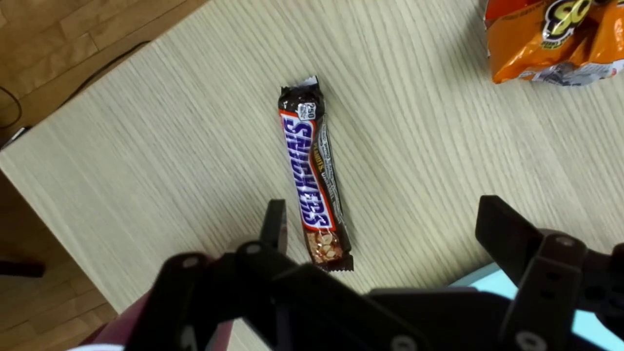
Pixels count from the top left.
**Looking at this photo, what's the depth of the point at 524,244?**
Around 127 millimeters

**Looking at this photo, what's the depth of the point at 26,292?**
Around 1212 millimeters

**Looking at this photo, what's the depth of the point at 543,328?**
Around 74 millimeters

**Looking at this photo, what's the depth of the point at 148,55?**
Around 243 millimeters

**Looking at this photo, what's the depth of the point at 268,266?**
Around 106 millimeters

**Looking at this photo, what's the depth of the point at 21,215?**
Around 1147 millimeters

